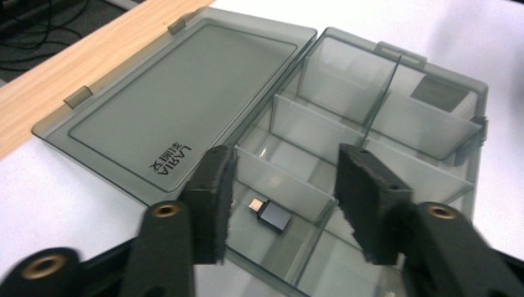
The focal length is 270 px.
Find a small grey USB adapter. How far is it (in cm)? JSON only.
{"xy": [272, 213], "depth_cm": 16.8}
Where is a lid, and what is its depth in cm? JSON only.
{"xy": [139, 130], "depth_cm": 20.0}
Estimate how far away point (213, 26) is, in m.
0.28
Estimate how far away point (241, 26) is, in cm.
27.2
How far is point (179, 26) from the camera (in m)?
0.27
